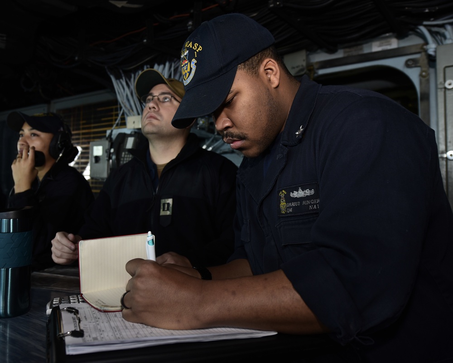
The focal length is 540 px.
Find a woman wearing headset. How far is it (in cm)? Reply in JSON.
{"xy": [47, 181], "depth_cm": 238.6}
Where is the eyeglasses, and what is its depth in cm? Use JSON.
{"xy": [159, 98], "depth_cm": 213.1}
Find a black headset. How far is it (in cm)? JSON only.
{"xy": [63, 144], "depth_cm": 241.5}
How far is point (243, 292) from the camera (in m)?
1.069
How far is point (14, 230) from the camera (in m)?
1.321
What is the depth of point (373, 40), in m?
2.271
